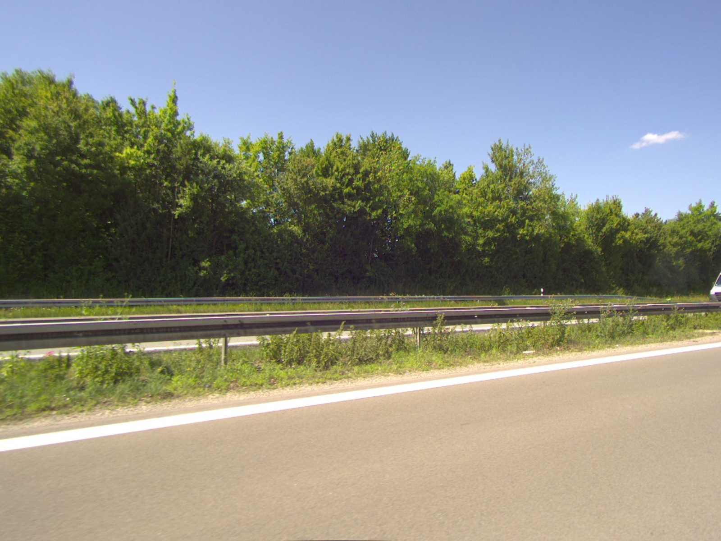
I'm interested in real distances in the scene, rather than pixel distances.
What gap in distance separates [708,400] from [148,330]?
7.29 m

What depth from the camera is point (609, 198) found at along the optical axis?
53383mm

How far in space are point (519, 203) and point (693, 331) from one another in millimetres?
31192

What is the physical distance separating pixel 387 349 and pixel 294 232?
23.0 metres

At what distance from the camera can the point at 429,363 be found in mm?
7365

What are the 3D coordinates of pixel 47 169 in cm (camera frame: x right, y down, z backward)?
(-1608, -498, -2210)

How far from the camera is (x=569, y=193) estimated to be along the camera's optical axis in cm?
5904

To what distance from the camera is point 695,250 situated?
65576 millimetres

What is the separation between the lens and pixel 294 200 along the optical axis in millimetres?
30371

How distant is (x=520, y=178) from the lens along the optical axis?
42.7 metres

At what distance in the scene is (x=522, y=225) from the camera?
41965mm

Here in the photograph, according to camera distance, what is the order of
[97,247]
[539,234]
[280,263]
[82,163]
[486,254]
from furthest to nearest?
[539,234]
[486,254]
[280,263]
[97,247]
[82,163]

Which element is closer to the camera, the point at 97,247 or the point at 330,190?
the point at 97,247

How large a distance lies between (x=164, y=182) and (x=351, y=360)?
23.3 m

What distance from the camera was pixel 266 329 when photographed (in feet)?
22.9

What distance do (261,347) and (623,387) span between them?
214 inches

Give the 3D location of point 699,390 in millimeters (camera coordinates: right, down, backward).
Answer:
(4485, 1535, -6075)

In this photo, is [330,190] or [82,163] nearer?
[82,163]

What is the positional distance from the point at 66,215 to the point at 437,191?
83.0 feet

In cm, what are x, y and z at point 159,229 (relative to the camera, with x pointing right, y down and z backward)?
(-1235, -240, -2679)

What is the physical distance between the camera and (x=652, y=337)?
11.4 m

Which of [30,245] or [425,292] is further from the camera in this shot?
[425,292]

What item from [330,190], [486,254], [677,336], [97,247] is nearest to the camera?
[677,336]
